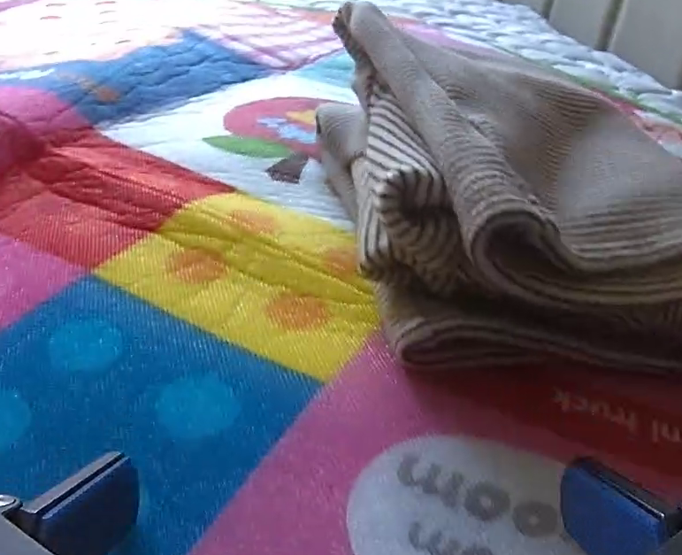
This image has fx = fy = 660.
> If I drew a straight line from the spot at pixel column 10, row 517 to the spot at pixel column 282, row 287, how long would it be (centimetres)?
15.4 centimetres
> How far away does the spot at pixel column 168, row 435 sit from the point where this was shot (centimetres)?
17.1 centimetres
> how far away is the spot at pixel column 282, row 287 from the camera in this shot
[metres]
0.235 metres
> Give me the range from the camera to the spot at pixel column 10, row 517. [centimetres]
8.8 centimetres
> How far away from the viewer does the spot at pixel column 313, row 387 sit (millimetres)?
197 millimetres
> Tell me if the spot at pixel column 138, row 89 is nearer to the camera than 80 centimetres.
yes
